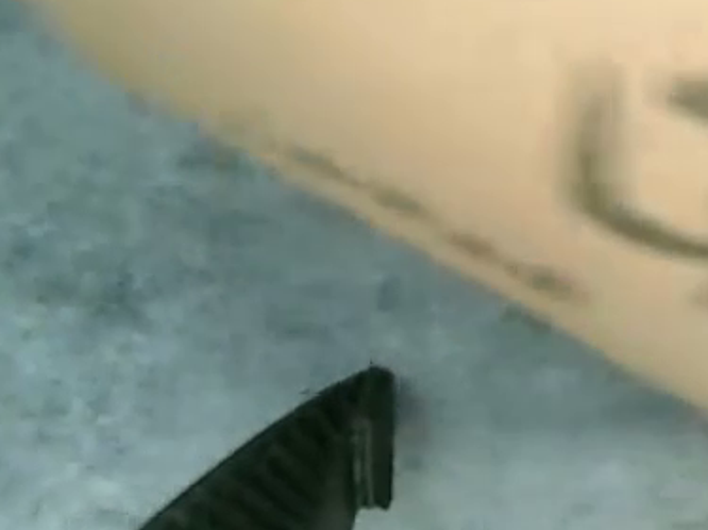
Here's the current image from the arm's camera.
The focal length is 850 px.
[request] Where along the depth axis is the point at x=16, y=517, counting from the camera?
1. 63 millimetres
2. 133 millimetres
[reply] 2
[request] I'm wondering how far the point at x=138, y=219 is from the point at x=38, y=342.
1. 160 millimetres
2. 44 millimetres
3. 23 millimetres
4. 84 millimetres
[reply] 3
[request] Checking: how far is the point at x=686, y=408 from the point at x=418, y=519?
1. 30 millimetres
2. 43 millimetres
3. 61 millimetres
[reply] 2
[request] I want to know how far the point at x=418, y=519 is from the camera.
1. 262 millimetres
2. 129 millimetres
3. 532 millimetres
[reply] 2
